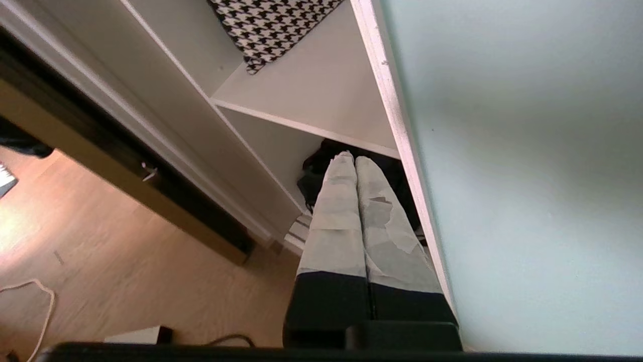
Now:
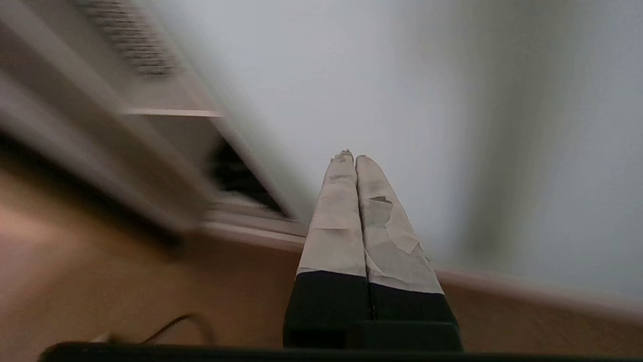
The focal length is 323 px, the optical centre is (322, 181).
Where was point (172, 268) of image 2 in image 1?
[241, 273]
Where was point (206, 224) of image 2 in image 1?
[287, 238]
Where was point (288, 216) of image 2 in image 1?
hidden
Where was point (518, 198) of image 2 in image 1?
out of view
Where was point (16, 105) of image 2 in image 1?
[99, 80]
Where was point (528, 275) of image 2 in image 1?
out of view
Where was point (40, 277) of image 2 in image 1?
[132, 238]
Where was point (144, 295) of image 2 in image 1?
[208, 293]
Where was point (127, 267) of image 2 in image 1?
[201, 255]
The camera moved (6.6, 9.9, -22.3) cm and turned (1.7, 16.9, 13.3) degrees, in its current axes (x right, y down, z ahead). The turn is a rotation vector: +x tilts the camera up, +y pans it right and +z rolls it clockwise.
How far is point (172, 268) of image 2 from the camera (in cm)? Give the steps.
Same point in image 1: (241, 273)
Lens distortion: small
With the camera's turn undone = (241, 273) rotated by (-1.7, -16.9, -13.3) degrees = (157, 325)
Disparity in y = 325 − 268 = 57 px
Pixels from centre = 325 − 181 = 144 px
Depth = (focal length × move down − pixels from centre × move ahead) ÷ disparity = (323 × 9.9 − 144 × (-22.3)) ÷ 57 = (3197.7 − (-3211.2)) ÷ 57 = 6408.9 ÷ 57 = 112.4 cm
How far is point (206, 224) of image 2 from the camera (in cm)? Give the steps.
Same point in image 1: (287, 238)
Lens distortion: small
With the camera's turn undone = (287, 238) rotated by (-1.7, -16.9, -13.3) degrees = (202, 271)
Disparity in y = 271 − 224 = 47 px
Pixels from centre = 271 − 181 = 90 px
Depth = (focal length × move down − pixels from centre × move ahead) ÷ disparity = (323 × 9.9 − 90 × (-22.3)) ÷ 47 = (3197.7 − (-2007)) ÷ 47 = 5204.7 ÷ 47 = 110.7 cm
